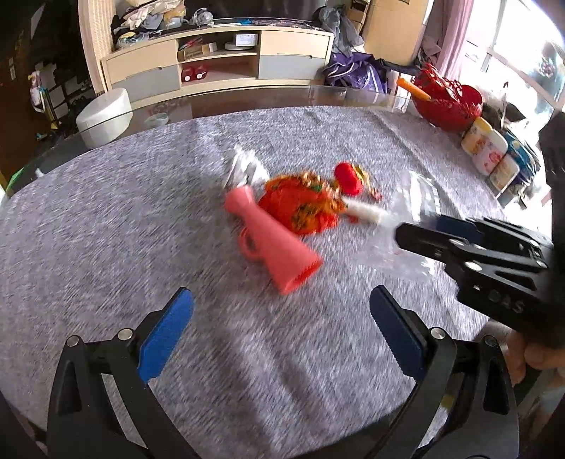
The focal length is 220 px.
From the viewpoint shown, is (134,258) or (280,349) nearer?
(280,349)

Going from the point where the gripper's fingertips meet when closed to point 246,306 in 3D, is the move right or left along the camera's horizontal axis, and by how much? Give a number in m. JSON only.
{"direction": "left", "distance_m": 0.026}

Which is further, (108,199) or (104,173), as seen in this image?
(104,173)

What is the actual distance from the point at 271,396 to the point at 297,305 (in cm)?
7.1

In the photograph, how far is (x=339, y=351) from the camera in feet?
0.444

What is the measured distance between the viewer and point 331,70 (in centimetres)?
117.4

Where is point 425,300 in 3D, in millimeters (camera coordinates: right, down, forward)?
(131, 67, 161)

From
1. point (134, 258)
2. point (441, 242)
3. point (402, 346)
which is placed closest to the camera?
point (402, 346)

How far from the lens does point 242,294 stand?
15.3cm

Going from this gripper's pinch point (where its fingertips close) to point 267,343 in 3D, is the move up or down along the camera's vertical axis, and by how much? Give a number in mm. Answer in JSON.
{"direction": "down", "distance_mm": 45}

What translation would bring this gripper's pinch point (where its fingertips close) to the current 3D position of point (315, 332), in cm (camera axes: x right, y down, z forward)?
(2.3, 4.1, 1.2)

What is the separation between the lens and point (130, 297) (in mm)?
137

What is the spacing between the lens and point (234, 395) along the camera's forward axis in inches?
4.36

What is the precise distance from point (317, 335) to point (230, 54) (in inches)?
58.34

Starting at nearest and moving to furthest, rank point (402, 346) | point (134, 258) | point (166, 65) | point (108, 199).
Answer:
point (402, 346), point (134, 258), point (108, 199), point (166, 65)

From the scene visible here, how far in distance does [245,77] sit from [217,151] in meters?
1.285

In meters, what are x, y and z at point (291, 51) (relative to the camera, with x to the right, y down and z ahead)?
(0.054, -1.116, 1.046)

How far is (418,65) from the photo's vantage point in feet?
3.745

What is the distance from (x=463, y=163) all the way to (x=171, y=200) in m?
0.513

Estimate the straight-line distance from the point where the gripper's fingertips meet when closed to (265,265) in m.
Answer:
0.040

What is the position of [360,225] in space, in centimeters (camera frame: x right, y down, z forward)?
(7.4, -0.2, 20.1)

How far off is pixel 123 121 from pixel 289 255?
40.0 cm

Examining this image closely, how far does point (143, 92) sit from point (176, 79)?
0.756 ft

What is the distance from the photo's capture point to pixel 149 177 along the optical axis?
208mm

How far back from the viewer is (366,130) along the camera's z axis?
0.308m

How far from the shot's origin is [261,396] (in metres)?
0.112
